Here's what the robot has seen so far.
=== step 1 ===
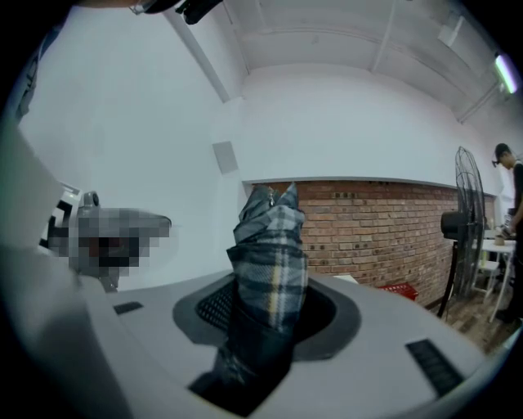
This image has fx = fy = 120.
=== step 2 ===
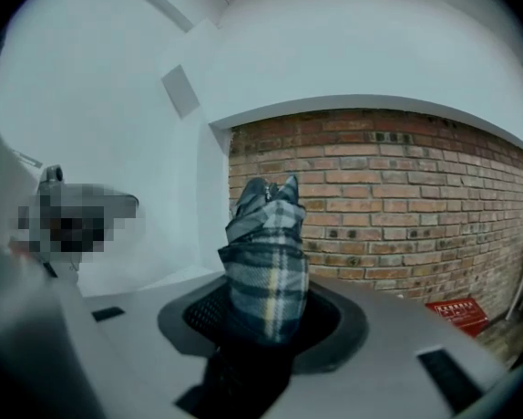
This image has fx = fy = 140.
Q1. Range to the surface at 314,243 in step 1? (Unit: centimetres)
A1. The distance from the camera to the surface at 314,243 in step 1 is 91.0 cm.

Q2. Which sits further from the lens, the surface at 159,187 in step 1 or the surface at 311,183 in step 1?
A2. Between the surface at 159,187 in step 1 and the surface at 311,183 in step 1, the one that lies farther from the camera is the surface at 311,183 in step 1.

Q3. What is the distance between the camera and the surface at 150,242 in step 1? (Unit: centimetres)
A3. The surface at 150,242 in step 1 lies at roughly 38.5 cm from the camera.

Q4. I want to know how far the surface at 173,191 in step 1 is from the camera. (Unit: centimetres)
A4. The estimated depth of the surface at 173,191 in step 1 from the camera is 51.4 cm.

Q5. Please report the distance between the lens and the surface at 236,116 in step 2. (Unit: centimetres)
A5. Relative to the camera, the surface at 236,116 in step 2 sits at a depth of 53.1 cm.

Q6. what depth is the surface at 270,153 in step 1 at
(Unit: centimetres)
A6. The estimated depth of the surface at 270,153 in step 1 from the camera is 92.1 cm.

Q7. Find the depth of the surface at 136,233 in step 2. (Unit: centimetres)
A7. The distance from the camera to the surface at 136,233 in step 2 is 42.9 cm.

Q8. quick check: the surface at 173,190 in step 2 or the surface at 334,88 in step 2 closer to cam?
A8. Of the two, the surface at 173,190 in step 2 and the surface at 334,88 in step 2, the one nearest the camera is the surface at 334,88 in step 2.

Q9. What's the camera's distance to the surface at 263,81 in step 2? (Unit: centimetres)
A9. The range from the camera to the surface at 263,81 in step 2 is 45.6 cm.

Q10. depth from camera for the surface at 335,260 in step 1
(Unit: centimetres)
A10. The surface at 335,260 in step 1 appears at a camera distance of 85.4 cm.

